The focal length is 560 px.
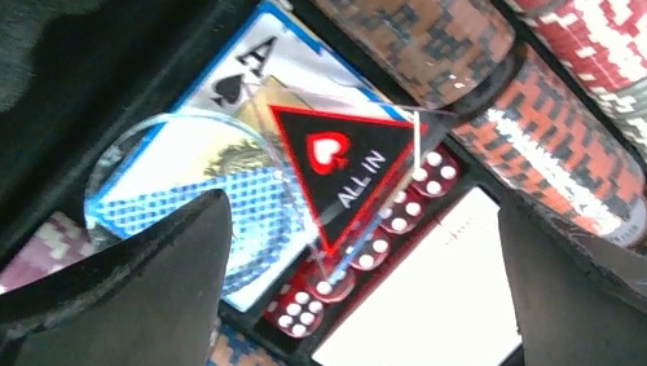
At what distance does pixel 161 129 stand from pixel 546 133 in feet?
0.399

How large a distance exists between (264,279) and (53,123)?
0.086 m

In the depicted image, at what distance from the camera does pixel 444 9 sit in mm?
156

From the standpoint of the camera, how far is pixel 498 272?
213 millimetres

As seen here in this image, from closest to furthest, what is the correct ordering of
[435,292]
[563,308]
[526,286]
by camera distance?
[563,308] → [526,286] → [435,292]

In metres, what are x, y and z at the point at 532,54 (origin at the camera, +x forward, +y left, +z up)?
(0.173, -0.068, 0.042)

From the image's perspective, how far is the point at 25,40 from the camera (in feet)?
0.462

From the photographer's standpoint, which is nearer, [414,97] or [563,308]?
[563,308]

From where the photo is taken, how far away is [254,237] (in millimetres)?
192

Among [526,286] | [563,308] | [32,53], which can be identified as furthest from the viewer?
[32,53]

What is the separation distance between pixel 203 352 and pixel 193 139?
70mm

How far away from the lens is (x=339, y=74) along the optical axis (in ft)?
0.586

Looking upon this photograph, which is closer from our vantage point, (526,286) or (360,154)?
(526,286)

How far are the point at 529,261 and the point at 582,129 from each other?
7.9cm

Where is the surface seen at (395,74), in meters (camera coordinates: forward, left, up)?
(0.174, -0.023, 0.035)

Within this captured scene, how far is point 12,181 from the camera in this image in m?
0.170

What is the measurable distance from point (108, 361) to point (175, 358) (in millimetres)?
29

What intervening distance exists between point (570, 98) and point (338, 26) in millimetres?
81

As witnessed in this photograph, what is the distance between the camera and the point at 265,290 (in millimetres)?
206

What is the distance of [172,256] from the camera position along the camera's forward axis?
110mm

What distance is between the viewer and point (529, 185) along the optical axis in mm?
184

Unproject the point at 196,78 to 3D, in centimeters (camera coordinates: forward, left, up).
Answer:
(17.6, 4.0, 3.3)

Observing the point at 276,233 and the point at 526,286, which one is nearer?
the point at 526,286
